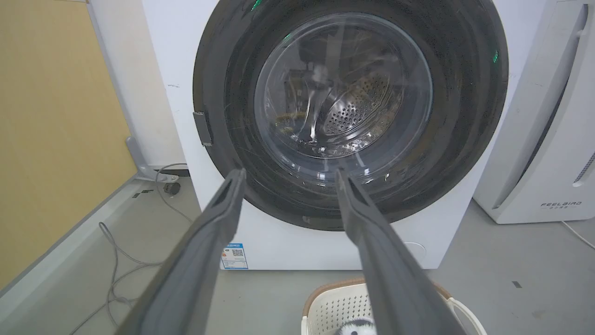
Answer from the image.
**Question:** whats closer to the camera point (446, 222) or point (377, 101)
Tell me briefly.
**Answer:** I'd say point (377, 101).

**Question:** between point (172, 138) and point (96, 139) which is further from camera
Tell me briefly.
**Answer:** I'd go with point (172, 138).

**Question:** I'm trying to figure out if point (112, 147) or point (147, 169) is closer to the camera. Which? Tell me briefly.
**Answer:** Point (112, 147) sits closer.

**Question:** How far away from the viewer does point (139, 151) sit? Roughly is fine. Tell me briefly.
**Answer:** It's about 1033 millimetres away.

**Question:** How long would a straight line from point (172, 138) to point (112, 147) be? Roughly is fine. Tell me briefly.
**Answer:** Somewhere around 227 millimetres.

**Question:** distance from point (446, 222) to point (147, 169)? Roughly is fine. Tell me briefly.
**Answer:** I'd say 1177 millimetres.

